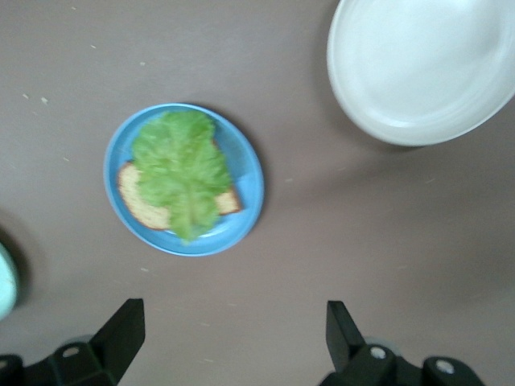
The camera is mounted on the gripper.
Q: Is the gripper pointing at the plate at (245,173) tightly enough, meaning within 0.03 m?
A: no
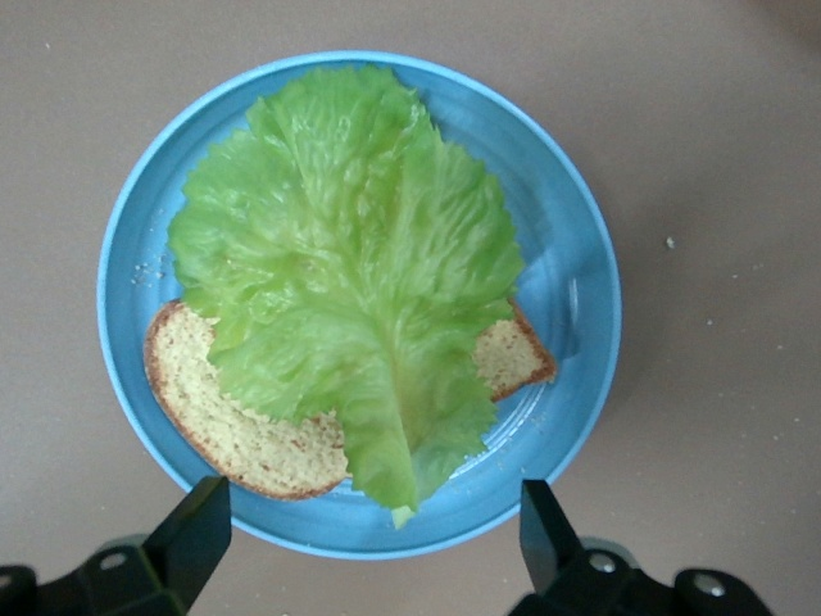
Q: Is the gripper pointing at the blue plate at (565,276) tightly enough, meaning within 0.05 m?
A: no
